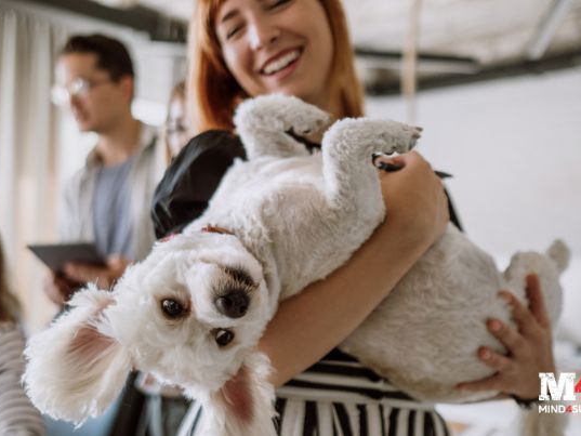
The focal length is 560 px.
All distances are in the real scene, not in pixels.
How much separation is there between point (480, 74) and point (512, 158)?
63 cm

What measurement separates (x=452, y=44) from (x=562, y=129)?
86cm

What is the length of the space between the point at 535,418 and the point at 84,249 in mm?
993

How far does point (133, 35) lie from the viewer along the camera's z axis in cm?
317

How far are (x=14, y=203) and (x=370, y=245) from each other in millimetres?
2761

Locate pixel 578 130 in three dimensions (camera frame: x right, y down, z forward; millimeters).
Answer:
(1665, -509, 3379)

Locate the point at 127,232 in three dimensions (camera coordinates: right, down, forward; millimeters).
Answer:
(-507, 44, 1709)

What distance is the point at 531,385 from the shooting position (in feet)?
2.41

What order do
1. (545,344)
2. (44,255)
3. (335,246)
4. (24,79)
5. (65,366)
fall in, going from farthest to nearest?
(24,79)
(44,255)
(545,344)
(335,246)
(65,366)

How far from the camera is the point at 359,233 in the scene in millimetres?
560

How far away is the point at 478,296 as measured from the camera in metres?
0.65

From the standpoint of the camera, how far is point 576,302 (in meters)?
1.88

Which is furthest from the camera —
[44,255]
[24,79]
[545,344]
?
[24,79]

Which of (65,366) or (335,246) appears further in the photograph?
(335,246)

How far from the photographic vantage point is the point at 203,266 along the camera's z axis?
0.43m

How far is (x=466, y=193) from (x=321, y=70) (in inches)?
131

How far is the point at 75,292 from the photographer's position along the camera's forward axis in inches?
18.8

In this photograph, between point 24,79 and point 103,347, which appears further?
point 24,79

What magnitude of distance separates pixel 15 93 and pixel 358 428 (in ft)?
9.35

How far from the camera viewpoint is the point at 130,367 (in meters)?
0.45

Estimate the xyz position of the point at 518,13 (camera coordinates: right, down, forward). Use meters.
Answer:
(1.25, -1.13, 3.18)

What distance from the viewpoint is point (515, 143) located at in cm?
376

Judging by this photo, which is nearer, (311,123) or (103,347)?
(103,347)
